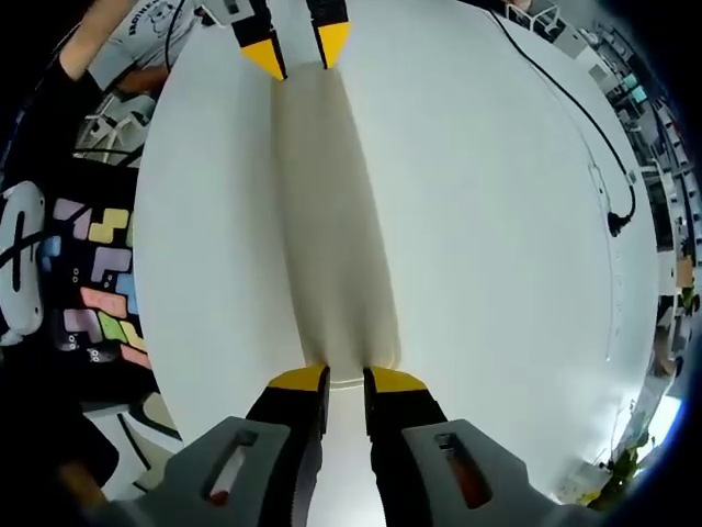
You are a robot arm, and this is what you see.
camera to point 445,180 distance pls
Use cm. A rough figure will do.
16 centimetres
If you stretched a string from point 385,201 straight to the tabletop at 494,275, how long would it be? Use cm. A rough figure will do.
10 centimetres
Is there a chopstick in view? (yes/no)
No
